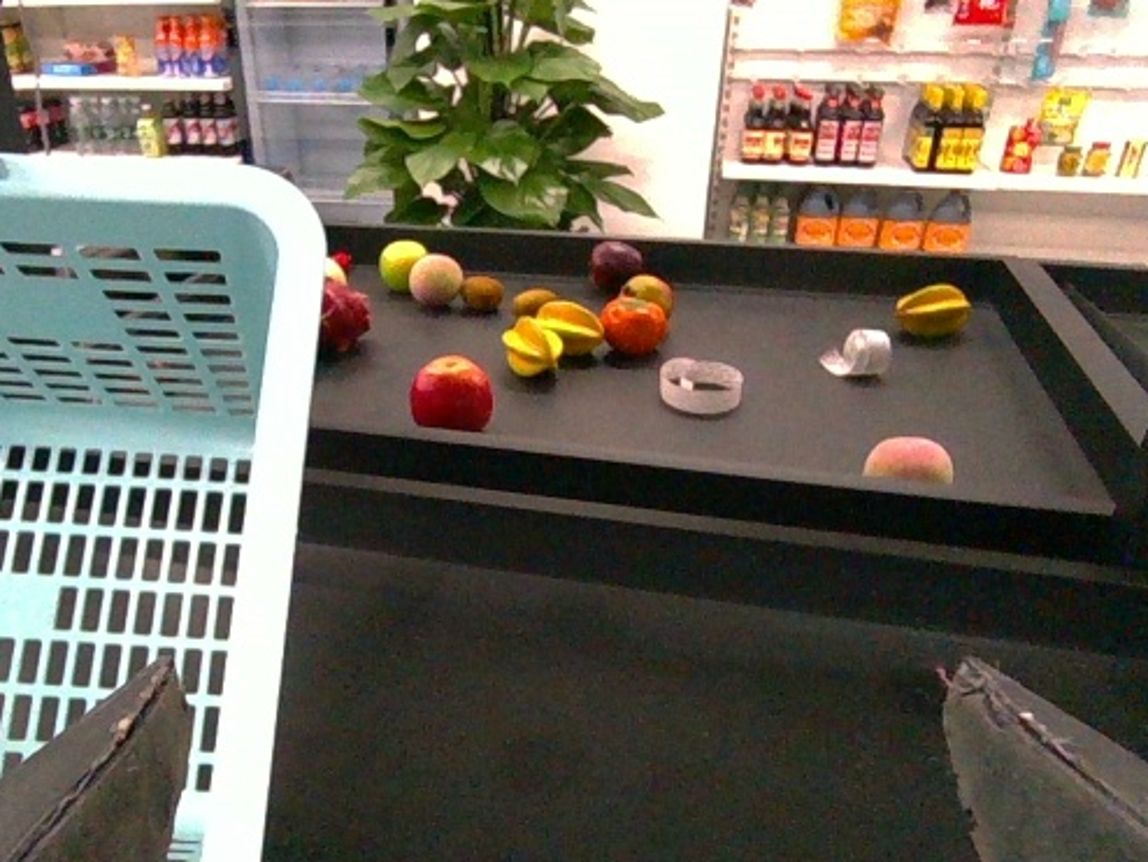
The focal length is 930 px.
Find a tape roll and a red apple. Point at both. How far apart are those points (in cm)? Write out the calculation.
Tape roll: at (693, 386), depth ≈ 110.9 cm
Red apple: at (451, 393), depth ≈ 100.7 cm
Gap in the image plane ≈ 28.8 cm
Depth gap = 110.9 - 100.7 = 10.2 cm
Straight-line distance = sqrt(gap in the image plane^2 + depth gap^2) = sqrt(28.8^2 + 10.2^2) = 30.6 cm
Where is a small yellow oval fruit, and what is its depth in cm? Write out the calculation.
Pixel: (930, 312)
Opposite edges: (899, 319), (969, 304)
Size in pixels = sqrt((969 - 899)^2 + (319 - 304)^2) = 72 px
Actual size ≈ 9.3 cm
Distance from the camera = focal length * actual size / size in pixels = 930 * 9.3 / 72 = 120.1 cm
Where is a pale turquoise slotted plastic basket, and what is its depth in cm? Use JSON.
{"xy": [22, 375], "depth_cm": 44.9}
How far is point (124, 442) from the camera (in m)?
0.496
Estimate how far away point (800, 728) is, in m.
0.655
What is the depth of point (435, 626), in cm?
75.5
